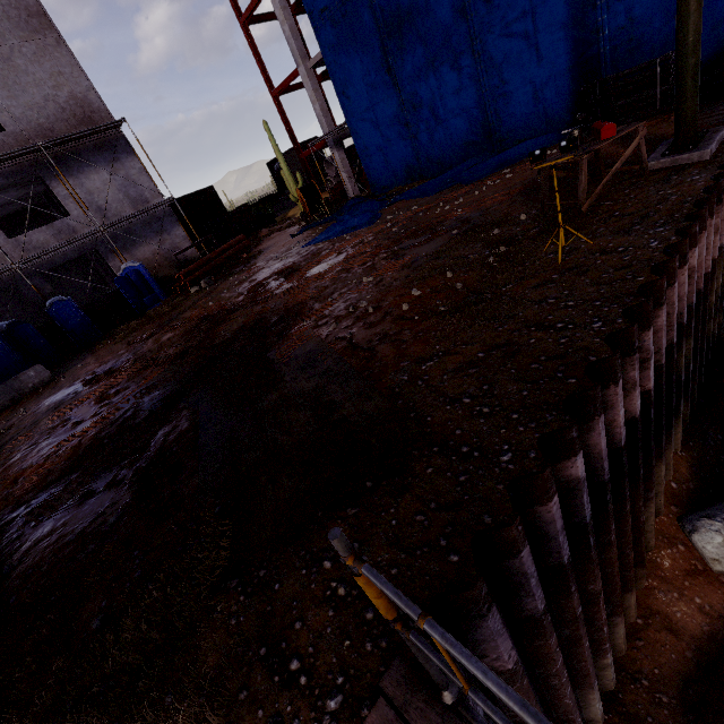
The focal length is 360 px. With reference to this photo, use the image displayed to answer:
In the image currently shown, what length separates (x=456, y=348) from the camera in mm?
4527

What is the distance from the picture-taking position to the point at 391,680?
201 cm

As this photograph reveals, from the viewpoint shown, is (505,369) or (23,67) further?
(23,67)

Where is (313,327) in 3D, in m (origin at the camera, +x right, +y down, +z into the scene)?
(-0.95, -0.68, 7.18)

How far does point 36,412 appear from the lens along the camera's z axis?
10.5 metres

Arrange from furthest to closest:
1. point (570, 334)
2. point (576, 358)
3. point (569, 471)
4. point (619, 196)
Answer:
point (619, 196), point (570, 334), point (576, 358), point (569, 471)

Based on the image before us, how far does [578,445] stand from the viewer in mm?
3064

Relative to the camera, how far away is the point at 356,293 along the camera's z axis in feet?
25.8

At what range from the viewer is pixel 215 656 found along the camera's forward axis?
254 cm

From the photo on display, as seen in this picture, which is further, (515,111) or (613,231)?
(515,111)

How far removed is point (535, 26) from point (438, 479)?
15957 mm

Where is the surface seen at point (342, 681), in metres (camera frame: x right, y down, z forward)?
(-0.12, 1.89, 2.14)

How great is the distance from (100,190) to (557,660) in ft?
83.7

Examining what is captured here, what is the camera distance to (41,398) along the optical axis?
11.7 meters

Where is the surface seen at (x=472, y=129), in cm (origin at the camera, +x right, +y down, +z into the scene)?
(468, -987, 1538)

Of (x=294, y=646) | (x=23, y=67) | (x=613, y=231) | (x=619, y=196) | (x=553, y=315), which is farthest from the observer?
(x=23, y=67)

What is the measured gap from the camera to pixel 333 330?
6.64 metres

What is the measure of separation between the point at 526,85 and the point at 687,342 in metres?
12.4

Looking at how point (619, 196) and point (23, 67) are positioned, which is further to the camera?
point (23, 67)

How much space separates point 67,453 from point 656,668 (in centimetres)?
1065

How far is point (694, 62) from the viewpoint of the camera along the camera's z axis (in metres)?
6.29

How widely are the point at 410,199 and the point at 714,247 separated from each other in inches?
441

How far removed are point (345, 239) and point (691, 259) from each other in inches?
418
